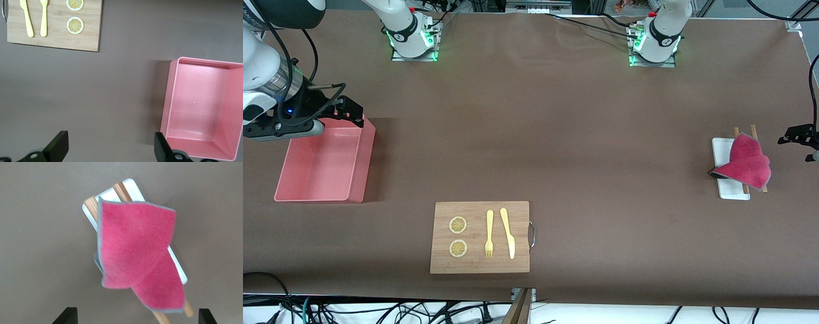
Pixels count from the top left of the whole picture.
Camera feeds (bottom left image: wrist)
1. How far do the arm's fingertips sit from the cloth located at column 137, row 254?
about 10.4 centimeters
